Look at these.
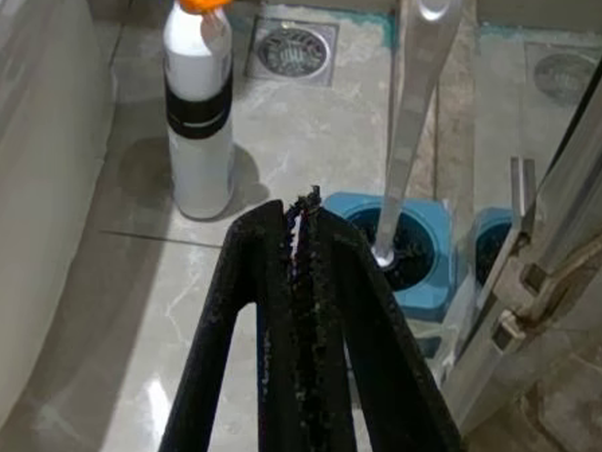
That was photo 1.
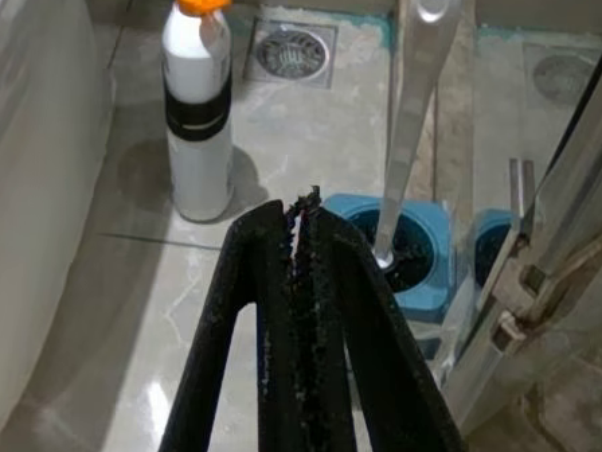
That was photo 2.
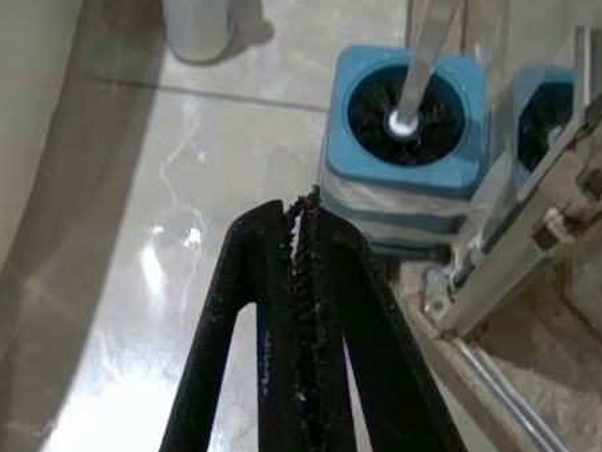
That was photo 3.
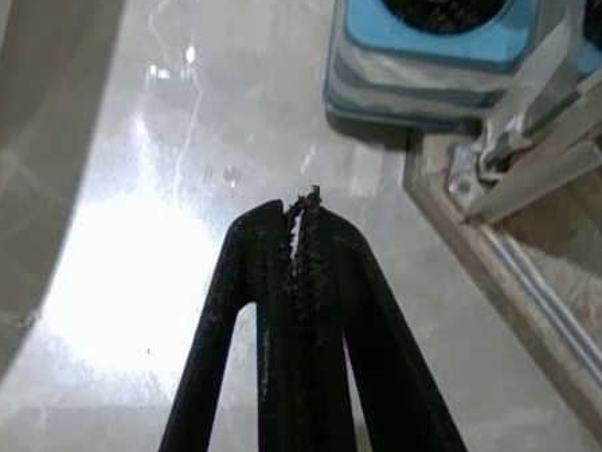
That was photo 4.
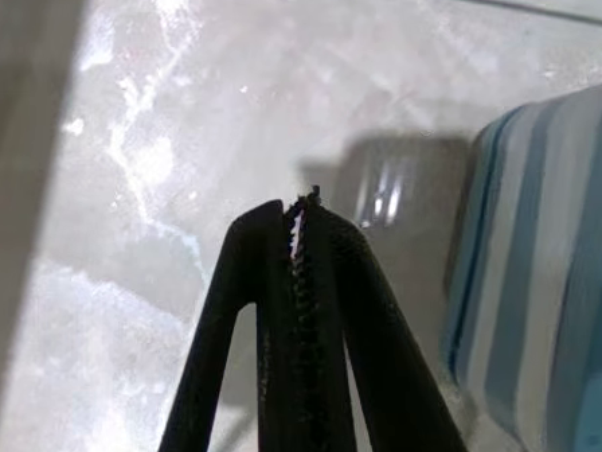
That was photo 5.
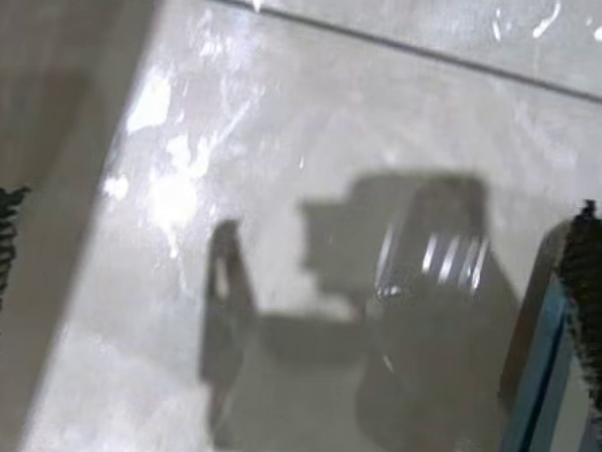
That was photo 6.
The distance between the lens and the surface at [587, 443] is 22.3 cm.
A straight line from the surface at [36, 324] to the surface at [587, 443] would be 20.1 cm long.
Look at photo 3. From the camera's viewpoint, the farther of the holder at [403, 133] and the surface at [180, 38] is the surface at [180, 38].
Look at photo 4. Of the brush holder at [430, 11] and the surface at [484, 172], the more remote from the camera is the surface at [484, 172].
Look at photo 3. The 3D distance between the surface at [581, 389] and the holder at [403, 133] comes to 24.2 cm.
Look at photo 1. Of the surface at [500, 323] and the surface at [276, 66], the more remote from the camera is the surface at [276, 66].
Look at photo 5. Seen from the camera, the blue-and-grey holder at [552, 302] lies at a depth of 20.0 cm.
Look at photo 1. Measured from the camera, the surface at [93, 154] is 91.2 cm away.
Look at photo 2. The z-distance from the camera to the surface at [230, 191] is 89.1 cm.
